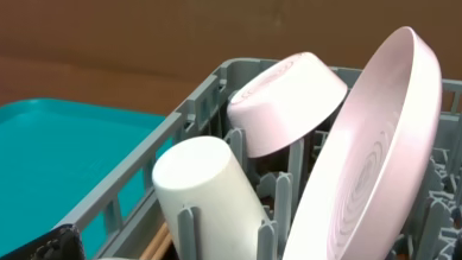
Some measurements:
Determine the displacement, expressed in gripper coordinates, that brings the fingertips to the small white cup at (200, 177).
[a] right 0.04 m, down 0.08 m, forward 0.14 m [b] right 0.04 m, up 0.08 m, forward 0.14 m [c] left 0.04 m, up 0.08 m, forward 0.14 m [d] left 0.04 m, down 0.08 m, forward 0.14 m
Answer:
[d] left 0.04 m, down 0.08 m, forward 0.14 m
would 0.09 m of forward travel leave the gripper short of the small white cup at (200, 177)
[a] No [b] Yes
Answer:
[b] Yes
